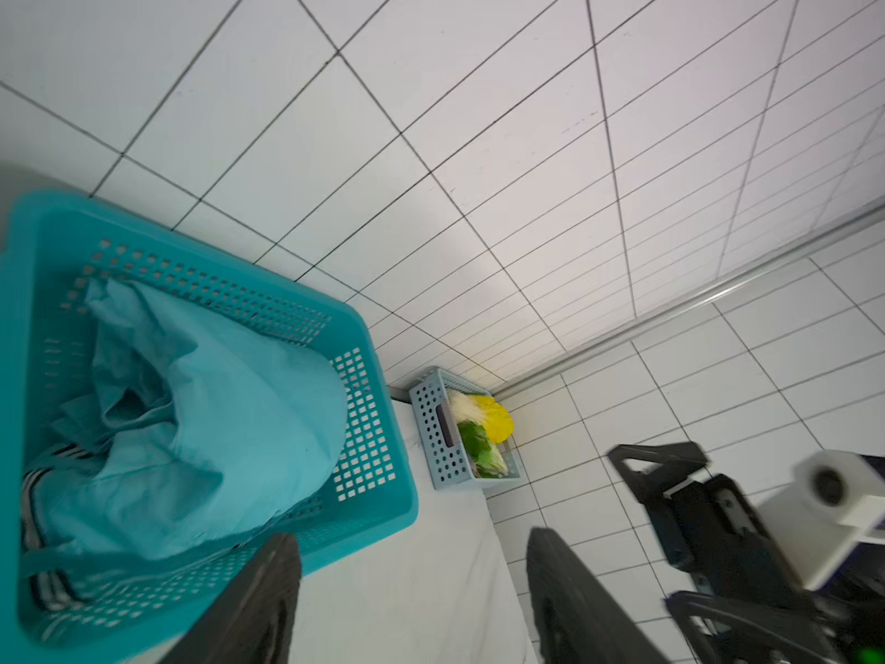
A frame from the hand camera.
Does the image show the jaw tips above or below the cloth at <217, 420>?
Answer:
below
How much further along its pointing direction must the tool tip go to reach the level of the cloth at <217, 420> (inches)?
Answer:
around 5.6 inches
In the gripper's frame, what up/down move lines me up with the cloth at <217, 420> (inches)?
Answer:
down by 3.2 inches
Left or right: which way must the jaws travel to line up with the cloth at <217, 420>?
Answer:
left
